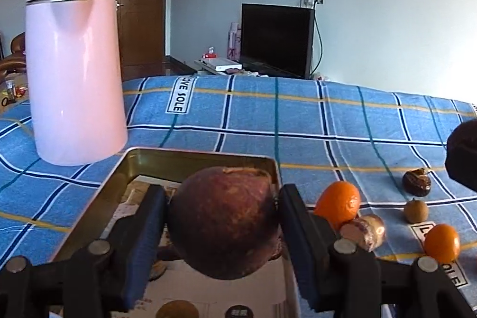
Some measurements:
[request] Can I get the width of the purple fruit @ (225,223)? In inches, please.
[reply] 1.7 inches
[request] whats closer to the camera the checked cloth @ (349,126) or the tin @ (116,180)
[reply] the tin
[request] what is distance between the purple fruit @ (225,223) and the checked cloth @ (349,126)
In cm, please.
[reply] 39.3 centimetres
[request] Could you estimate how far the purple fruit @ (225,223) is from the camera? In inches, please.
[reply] 3.9 inches
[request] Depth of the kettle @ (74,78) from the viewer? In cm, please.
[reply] 30.2 centimetres
